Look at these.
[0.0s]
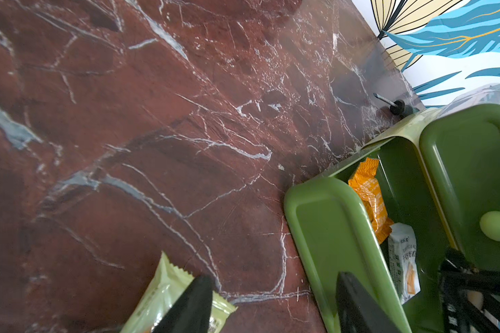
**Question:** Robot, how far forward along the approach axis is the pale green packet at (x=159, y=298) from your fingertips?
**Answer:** approximately 5 mm

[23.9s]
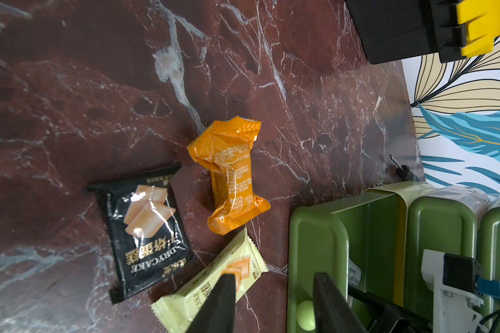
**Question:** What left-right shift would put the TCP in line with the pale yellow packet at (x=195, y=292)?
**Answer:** left 58 mm

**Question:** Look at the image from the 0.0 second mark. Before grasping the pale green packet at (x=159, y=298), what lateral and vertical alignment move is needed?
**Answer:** left 54 mm, then down 19 mm

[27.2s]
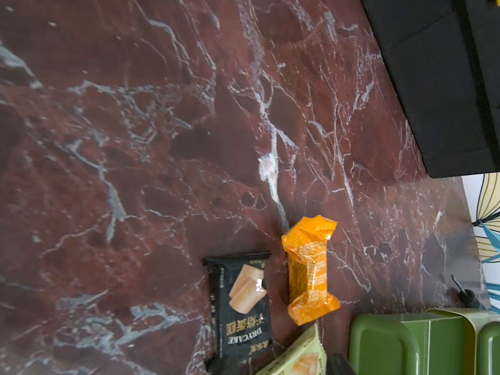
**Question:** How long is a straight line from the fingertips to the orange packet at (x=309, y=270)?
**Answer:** approximately 129 mm

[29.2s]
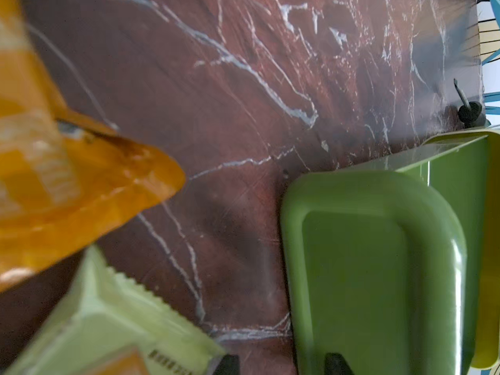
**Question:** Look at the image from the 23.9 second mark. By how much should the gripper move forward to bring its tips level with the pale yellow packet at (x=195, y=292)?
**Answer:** approximately 45 mm

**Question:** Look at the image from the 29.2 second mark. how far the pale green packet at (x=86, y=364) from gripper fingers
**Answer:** approximately 60 mm

